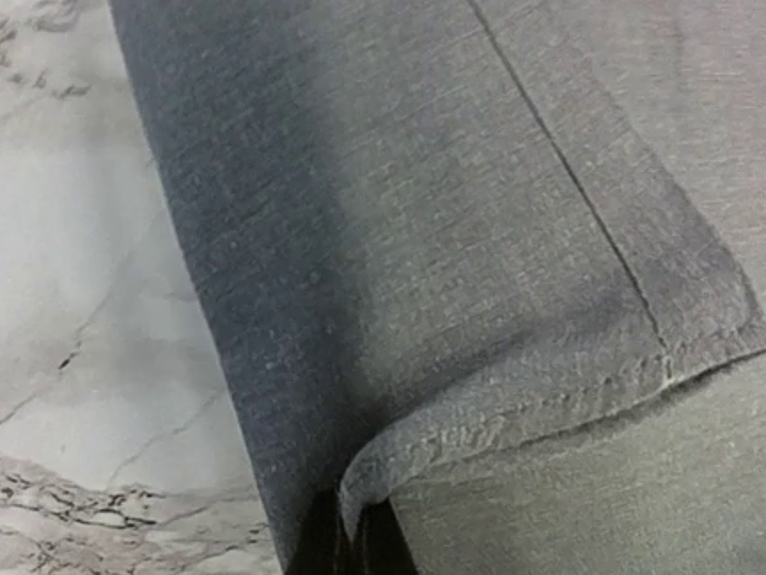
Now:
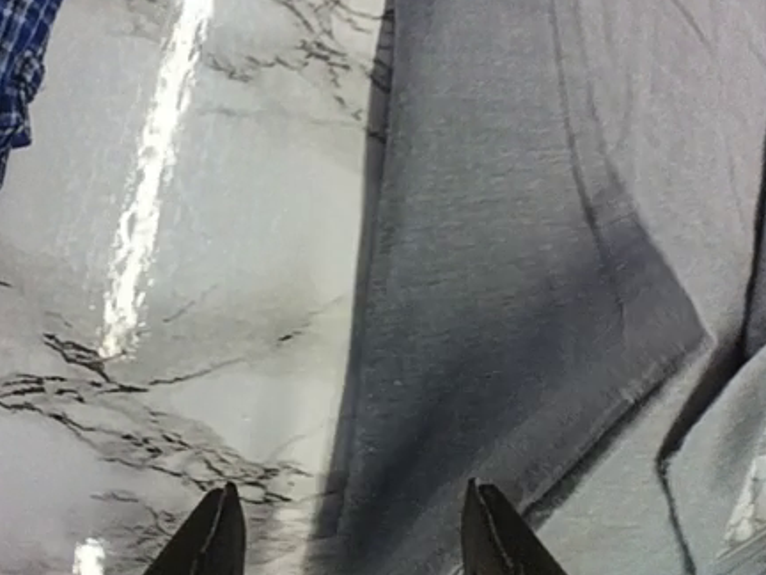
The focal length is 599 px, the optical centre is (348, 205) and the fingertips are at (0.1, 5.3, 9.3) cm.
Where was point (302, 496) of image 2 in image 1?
[165, 517]
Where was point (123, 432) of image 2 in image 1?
out of view
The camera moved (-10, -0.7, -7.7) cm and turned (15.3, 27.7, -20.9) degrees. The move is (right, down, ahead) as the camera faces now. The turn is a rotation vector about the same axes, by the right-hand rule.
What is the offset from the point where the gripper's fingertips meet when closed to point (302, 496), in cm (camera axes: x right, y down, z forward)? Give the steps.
Same point in image 1: (165, 517)
Lens distortion: noticeable, but triangulation still works here
With the camera's turn undone = (165, 517) rotated by (-15.3, -27.7, 20.9) degrees = (-611, 754)
Disparity in x = -611 − 302 = -913 px
Pixels from centre = -611 − 348 = -959 px
Depth = (focal length × move right − pixels from centre × move ahead) / disparity = (599 × (-10) − (-959) × (-7.7)) / (-913) = (-5990 − 7384.3) / (-913) = -13374.3 / (-913) = 14.6 cm
Right of the camera ≈ -1.2 cm
Down from the camera ≈ 7.7 cm
From the fingertips = (right, down, depth) − fingertips = (-1.2, 7.7, 14.6) − (0.1, 5.3, 9.3) = (-1.3, 2.4, 5.3) cm
Between the fingers? no
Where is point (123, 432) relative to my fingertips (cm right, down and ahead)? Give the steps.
Same point in image 1: out of view, so can't triangulate
Depth ≈ 11.7 cm
Right of the camera ≈ -4.9 cm
Down from the camera ≈ 4.9 cm
From the fingertips = (right, down, depth) − fingertips = (-4.9, 4.9, 11.7) − (0.1, 5.3, 9.3) = (-5.0, -0.4, 2.4) cm
Between the fingers? no
